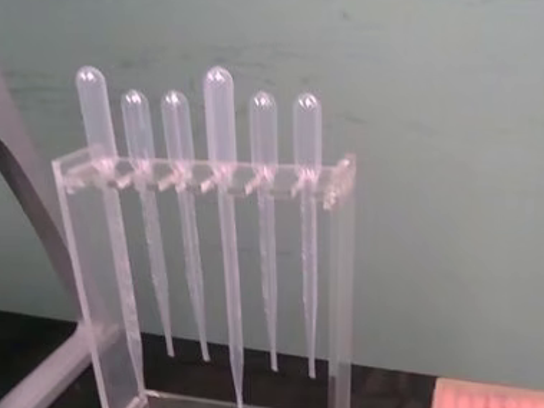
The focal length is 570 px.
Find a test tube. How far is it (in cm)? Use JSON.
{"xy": [137, 115], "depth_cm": 28.8}
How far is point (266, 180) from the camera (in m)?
0.29
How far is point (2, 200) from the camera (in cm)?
84.1
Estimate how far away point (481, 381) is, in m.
0.76
